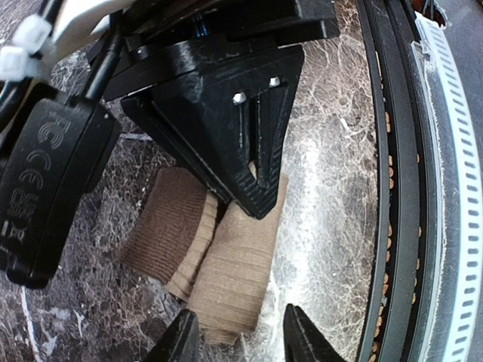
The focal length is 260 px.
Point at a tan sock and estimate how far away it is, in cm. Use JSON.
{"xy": [227, 297], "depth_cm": 10.5}
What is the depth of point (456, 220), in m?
0.15
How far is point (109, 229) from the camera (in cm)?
14.2
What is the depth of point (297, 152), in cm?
16.0
